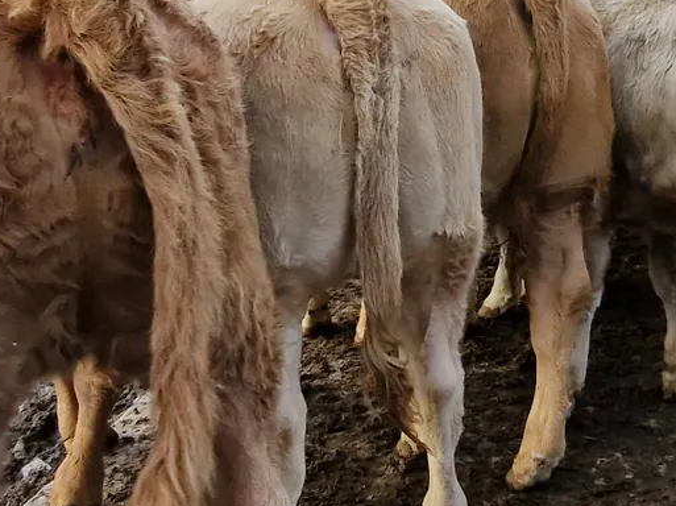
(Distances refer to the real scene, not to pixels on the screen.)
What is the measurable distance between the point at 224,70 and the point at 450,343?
1138 mm

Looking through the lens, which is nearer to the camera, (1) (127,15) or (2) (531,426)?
(1) (127,15)

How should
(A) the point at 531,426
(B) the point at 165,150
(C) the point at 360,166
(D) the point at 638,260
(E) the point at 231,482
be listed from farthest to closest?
(D) the point at 638,260, (A) the point at 531,426, (C) the point at 360,166, (E) the point at 231,482, (B) the point at 165,150

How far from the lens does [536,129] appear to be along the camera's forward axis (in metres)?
2.83

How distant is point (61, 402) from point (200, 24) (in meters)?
1.75

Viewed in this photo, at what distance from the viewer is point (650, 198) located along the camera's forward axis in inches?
118

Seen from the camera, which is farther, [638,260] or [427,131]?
[638,260]

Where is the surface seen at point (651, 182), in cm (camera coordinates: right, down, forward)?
(115, -25, 294)

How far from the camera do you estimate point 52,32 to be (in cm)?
140

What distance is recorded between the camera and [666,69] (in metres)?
2.82

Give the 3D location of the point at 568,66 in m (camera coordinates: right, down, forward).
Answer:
(0.79, -0.64, 2.75)

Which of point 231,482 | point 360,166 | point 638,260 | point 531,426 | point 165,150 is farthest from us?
point 638,260

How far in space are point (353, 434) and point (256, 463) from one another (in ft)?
5.71

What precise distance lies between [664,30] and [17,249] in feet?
7.73

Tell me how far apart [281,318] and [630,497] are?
1511mm

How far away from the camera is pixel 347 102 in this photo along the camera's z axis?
1.98 m

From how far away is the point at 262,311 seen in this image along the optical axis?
1652 mm

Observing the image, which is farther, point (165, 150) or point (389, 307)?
point (389, 307)

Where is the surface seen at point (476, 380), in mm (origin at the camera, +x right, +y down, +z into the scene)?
(607, 544, 3705)

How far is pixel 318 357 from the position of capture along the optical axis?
4.01 meters

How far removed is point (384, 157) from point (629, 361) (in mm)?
2246

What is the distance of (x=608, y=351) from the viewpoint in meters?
3.85

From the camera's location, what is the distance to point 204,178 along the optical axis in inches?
58.1
